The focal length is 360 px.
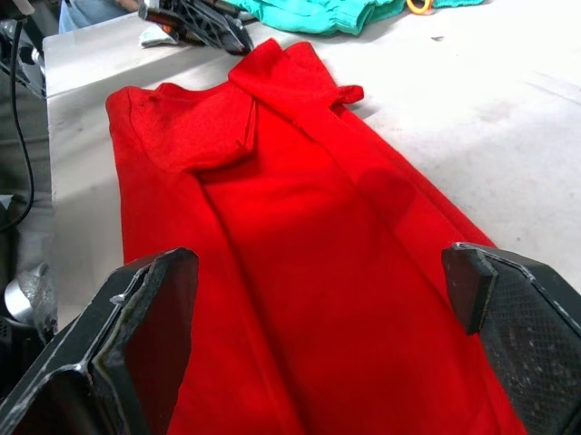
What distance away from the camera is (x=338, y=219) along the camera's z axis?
8.03 inches

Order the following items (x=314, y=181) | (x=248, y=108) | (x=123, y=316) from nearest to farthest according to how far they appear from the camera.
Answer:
(x=123, y=316) < (x=314, y=181) < (x=248, y=108)

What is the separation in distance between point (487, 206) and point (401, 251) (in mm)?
59

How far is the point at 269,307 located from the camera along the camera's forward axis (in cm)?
17.4

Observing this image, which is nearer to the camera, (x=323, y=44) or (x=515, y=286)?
(x=515, y=286)

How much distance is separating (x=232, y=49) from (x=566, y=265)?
373 mm

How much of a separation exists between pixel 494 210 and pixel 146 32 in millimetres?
500

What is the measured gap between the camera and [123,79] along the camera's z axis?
0.412 metres

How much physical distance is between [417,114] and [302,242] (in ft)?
0.473

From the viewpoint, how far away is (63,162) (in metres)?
0.309

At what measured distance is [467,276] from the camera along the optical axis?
0.086 meters

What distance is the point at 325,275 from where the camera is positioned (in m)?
0.182

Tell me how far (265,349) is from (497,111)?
23.1 centimetres

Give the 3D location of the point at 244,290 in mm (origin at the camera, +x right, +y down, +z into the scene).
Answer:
(-23, 38, 180)

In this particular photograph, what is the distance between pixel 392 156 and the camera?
0.756 ft

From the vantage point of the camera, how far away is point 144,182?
0.258 m

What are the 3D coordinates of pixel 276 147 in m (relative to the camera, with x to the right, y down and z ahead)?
(-0.010, -0.050, 0.261)

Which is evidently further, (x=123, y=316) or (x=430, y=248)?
(x=430, y=248)

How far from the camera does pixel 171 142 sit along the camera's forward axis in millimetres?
286

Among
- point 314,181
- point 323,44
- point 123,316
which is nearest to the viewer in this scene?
point 123,316

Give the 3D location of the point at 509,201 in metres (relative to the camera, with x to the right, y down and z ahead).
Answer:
(0.123, -0.008, 0.196)

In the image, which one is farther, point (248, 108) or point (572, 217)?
point (248, 108)

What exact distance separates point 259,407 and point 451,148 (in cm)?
19.4
